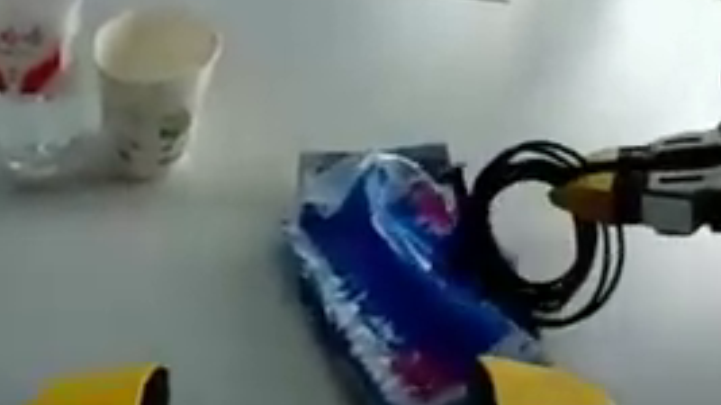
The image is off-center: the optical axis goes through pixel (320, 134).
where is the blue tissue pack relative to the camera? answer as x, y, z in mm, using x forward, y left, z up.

(259, -41, -99)

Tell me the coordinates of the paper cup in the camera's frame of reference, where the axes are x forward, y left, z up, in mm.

(321, 96, 37)

